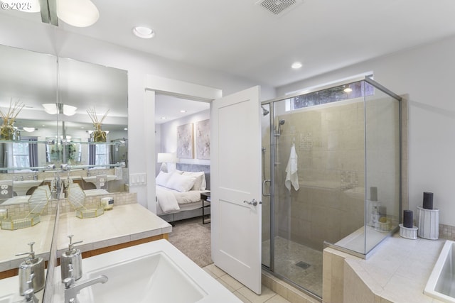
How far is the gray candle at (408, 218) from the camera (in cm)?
211.1
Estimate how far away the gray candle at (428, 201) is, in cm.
207.0
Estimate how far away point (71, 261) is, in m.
0.887
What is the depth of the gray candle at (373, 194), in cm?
198.0
